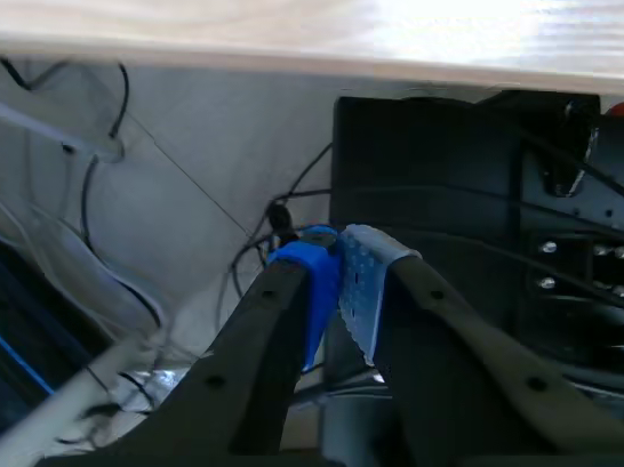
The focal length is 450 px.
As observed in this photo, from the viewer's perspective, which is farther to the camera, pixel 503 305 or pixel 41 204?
pixel 41 204

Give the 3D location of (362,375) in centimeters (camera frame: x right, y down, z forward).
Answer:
(4.2, 11.6, 37.1)

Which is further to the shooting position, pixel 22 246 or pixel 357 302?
pixel 22 246

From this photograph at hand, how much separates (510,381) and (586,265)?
362 millimetres

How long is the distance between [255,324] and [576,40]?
14.3cm

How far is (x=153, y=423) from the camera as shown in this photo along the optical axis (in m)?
0.06

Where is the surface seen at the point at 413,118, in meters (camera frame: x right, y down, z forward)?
(0.086, -0.099, 0.385)

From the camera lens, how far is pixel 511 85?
6.38 inches

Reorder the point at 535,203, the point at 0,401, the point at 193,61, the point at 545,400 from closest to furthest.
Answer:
the point at 545,400, the point at 193,61, the point at 535,203, the point at 0,401

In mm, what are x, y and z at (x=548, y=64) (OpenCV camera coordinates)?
(78, -56, 148)

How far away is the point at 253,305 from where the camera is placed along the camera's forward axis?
90 millimetres

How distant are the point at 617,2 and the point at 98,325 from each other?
2.964 ft

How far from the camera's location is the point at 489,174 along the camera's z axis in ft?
1.29

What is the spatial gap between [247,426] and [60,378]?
2.622 ft

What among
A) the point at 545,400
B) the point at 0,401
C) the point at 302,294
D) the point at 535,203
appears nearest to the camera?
the point at 545,400

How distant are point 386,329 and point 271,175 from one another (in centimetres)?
78.8

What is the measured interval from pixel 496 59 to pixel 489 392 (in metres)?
0.12

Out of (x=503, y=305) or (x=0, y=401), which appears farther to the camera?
(x=0, y=401)

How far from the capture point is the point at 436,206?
390 millimetres

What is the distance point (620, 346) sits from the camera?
1.234 ft

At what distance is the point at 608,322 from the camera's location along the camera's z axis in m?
0.39

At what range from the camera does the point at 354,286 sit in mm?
121

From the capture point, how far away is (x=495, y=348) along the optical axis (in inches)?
2.97
